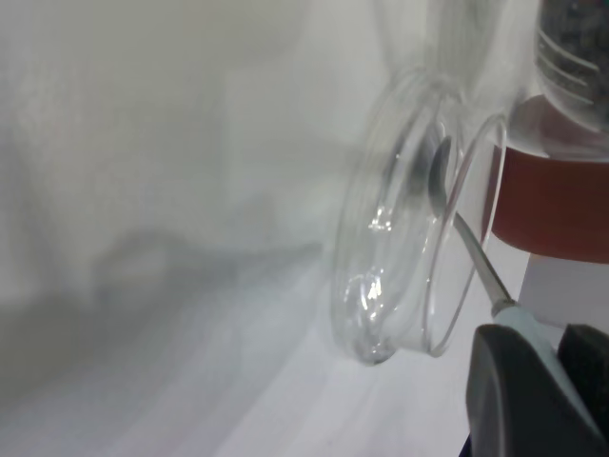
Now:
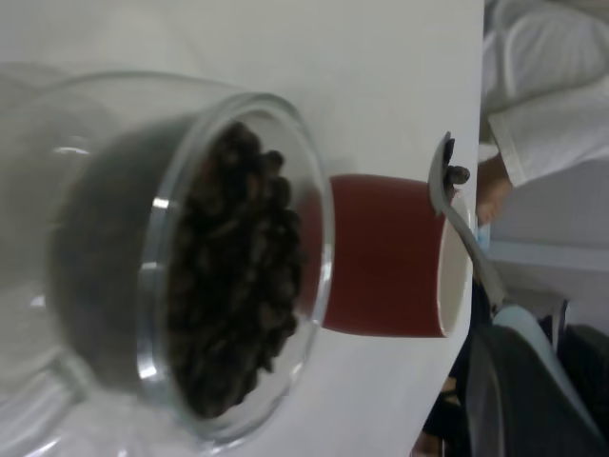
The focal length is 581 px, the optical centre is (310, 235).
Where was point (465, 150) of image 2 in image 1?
hidden
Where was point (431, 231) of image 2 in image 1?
out of view
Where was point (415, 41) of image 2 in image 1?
hidden
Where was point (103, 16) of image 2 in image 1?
out of view
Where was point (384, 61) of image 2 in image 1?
hidden
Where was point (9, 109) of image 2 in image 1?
out of view
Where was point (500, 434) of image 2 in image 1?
on the gripper
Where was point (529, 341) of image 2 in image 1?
on the gripper
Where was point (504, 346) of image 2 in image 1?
on the gripper
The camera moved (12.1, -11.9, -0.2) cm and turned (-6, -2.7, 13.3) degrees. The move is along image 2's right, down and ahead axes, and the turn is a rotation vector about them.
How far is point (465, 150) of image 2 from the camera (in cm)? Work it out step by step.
Match in image 1: hidden, so can't triangulate
Depth ~ 76.2 cm
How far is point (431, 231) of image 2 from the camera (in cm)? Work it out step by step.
Match in image 1: out of view, so can't triangulate
Depth ~ 28.4 cm
